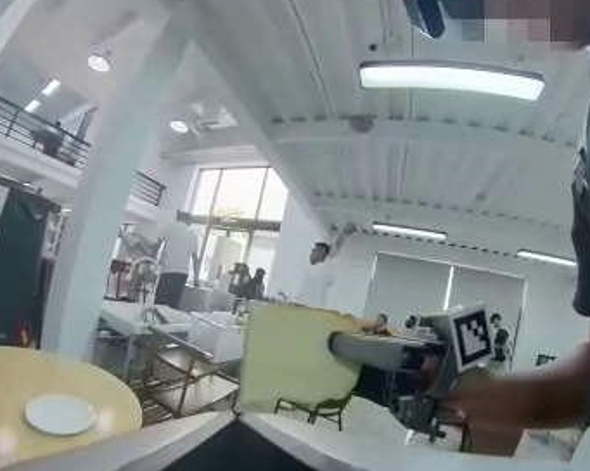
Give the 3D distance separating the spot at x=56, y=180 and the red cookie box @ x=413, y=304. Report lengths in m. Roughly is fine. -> I'd need a view that shows the red cookie box, and this one doesn't.
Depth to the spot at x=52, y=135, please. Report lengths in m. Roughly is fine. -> 4.7 metres.
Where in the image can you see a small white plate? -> x=61, y=414
